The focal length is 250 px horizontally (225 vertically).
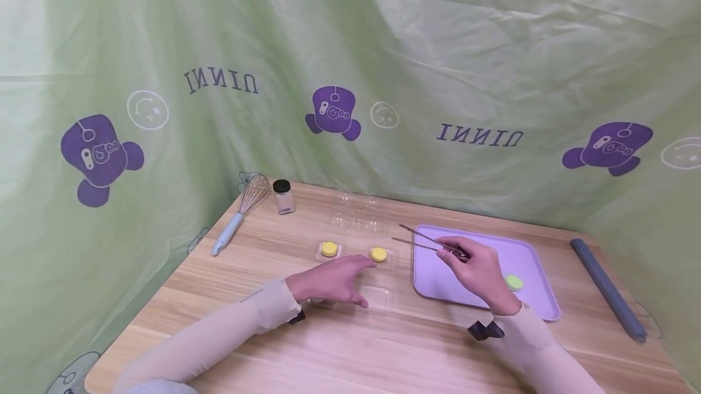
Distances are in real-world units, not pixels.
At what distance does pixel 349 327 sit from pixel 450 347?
194mm

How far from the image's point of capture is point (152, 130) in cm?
46.5

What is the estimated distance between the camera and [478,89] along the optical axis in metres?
0.483

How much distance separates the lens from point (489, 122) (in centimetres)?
53.5

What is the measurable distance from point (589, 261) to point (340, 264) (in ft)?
1.989

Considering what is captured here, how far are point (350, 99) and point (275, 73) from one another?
0.174 meters

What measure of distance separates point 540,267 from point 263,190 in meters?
0.747

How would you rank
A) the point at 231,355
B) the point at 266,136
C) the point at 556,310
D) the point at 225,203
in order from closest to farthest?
1. the point at 231,355
2. the point at 556,310
3. the point at 266,136
4. the point at 225,203

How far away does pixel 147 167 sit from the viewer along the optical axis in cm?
47.7

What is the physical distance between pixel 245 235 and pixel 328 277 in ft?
1.006

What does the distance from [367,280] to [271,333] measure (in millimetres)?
222

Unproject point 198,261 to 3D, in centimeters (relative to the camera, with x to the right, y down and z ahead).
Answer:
(-34.9, 16.2, 57.9)

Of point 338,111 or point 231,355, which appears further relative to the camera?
point 338,111

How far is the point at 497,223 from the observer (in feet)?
2.425

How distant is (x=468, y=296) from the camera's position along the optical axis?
54.6 centimetres

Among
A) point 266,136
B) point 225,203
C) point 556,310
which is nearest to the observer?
point 556,310

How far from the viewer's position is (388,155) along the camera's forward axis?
2.199 feet

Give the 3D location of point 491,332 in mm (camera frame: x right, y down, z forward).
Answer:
(224, 240, 407)

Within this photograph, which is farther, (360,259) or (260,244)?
(260,244)

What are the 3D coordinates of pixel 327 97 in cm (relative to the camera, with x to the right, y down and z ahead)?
(-5.3, -24.6, 56.4)

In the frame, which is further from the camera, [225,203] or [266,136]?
[225,203]

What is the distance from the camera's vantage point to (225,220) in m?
0.654

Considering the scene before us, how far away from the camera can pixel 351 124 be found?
0.610 meters
